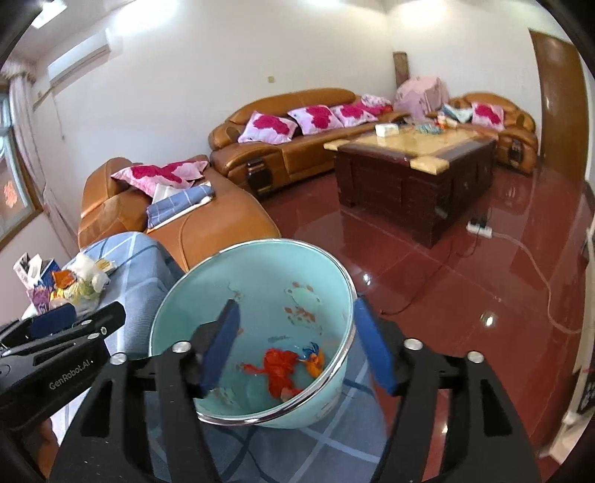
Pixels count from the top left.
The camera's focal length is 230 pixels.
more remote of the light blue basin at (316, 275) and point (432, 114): Point (432, 114).
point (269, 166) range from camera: 1.78 m.
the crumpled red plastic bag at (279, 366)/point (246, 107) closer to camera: The crumpled red plastic bag at (279, 366).
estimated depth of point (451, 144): 1.02 m.
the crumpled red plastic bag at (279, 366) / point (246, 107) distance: 2.51 m.
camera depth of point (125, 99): 1.57 m.
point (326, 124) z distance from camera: 2.10 m.
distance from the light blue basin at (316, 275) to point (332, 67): 3.47 m.
